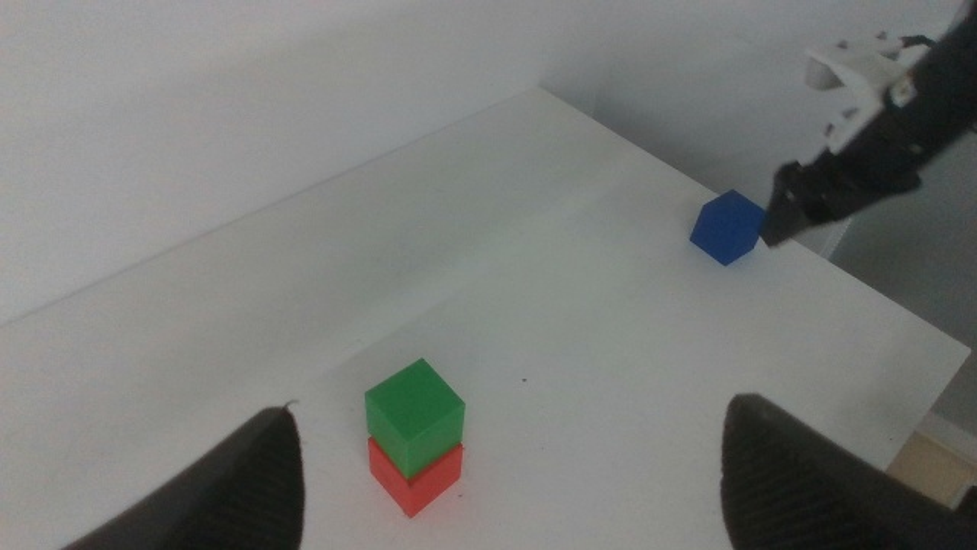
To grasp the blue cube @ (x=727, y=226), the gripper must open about 7 centimeters.
